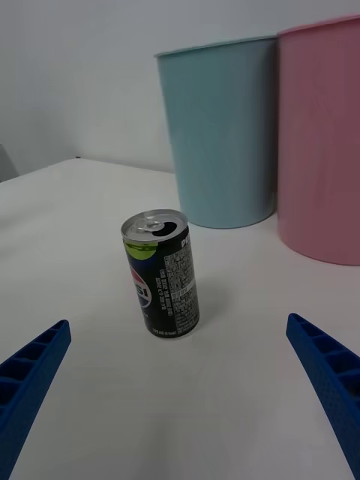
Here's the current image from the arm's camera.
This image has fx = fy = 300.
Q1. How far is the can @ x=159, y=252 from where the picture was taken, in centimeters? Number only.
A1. 21.2

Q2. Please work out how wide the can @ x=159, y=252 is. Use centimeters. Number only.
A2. 4.8

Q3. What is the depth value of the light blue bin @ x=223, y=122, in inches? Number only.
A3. 13.3

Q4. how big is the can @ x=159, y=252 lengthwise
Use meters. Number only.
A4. 0.111

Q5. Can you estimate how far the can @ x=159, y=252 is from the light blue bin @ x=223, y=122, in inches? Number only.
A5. 7.9

